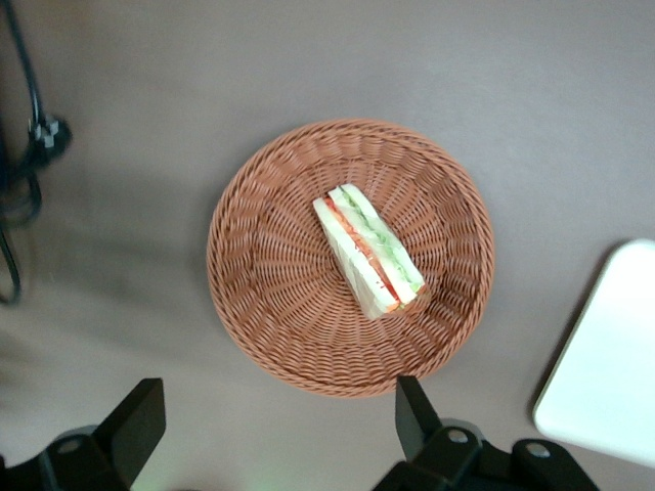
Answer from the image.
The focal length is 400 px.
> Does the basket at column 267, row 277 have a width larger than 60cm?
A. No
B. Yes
A
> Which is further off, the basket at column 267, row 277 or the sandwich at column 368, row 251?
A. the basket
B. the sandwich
A
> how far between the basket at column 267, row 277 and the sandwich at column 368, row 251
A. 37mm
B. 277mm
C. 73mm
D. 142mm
D
